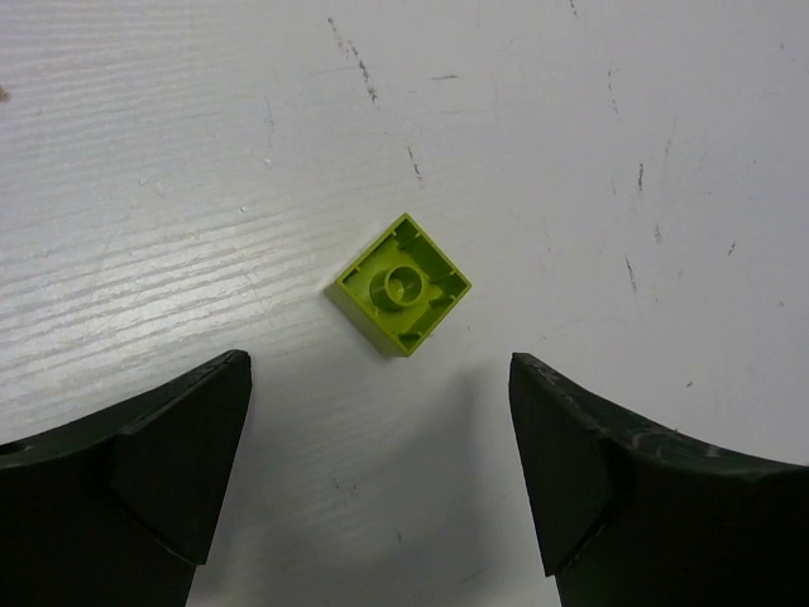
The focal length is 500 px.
Prompt: fingertips to the yellow-green brick at pixel x=402, y=285, forward component along the tool axis only? Measure in cm. Answer in JSON.
Response: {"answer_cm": 2.7}

Prompt: Is the yellow-green brick at pixel x=402, y=285 left or right of the gripper, and by how much? Measure in cm. Answer in JSON. Use signs: + is right.
Response: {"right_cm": 0.8}

